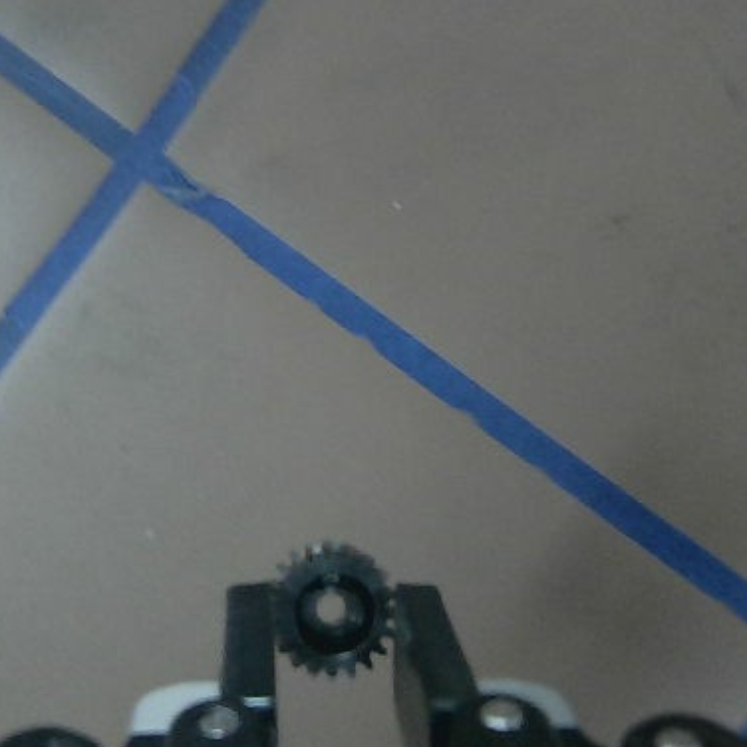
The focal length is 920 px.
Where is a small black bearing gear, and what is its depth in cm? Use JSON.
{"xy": [332, 598], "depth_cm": 16.5}
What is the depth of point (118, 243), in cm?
28.0
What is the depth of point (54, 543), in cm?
27.9
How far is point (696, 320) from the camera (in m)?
0.26
